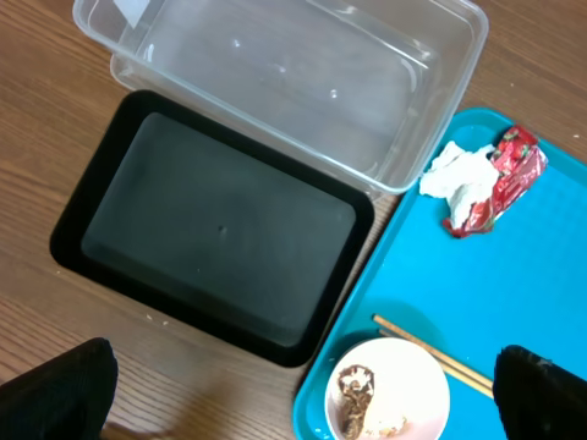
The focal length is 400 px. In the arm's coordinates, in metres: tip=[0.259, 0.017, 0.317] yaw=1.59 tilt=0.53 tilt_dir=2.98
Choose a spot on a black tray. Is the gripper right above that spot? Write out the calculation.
Black tray: at (220, 232)
Spot straight below the gripper: (272, 274)
Error right in the image ≈ -0.054 m
Error up in the image ≈ 0.043 m
Image right, in the arm's axes = (cos(yaw), sin(yaw)) = (cos(1.59), sin(1.59)) = (-0.019, 1.000)
Image up, in the arm's axes = (-sin(yaw), cos(yaw)) = (-1.000, -0.019)
Move = error right × image right + error up × image up = -0.054 × (-0.019, 1.000) + 0.043 × (-1.000, -0.019) = (-0.042, -0.055) m
Goal = tip + move = (0.259, 0.017) + (-0.042, -0.055) = (0.217, -0.038) m
Length of the move = √((-0.042)² + (-0.055)²) = 0.069 m
Lined up (within 0.02 m)? 0.069 ≥ 0.02, so no
